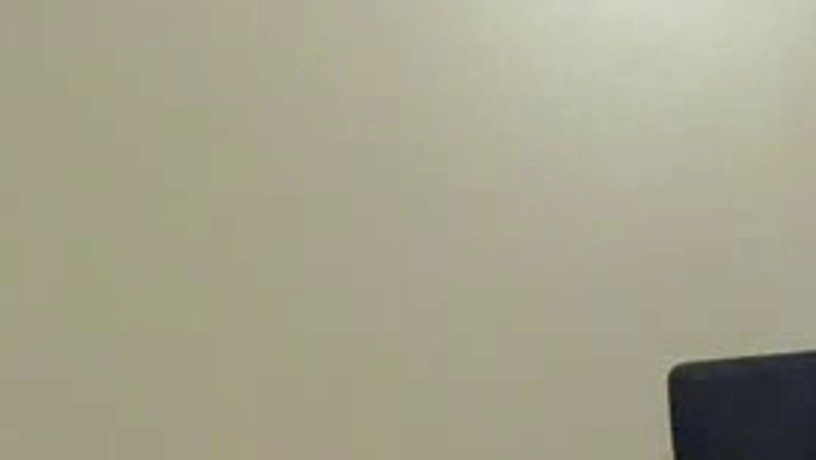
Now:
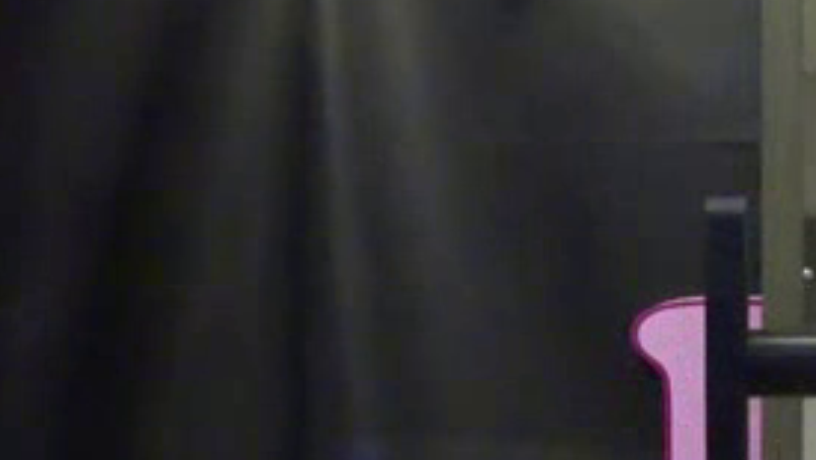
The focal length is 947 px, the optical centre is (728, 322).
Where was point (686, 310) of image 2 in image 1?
hidden
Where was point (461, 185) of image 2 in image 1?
hidden
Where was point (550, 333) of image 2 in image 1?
out of view
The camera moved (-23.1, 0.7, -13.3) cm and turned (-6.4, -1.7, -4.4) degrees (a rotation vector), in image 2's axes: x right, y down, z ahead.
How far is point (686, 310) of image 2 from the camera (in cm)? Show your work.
Match in image 1: hidden, so can't triangulate
Depth ≈ 74.5 cm
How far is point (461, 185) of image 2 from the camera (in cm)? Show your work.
Match in image 1: hidden, so can't triangulate
Depth ≈ 74.8 cm
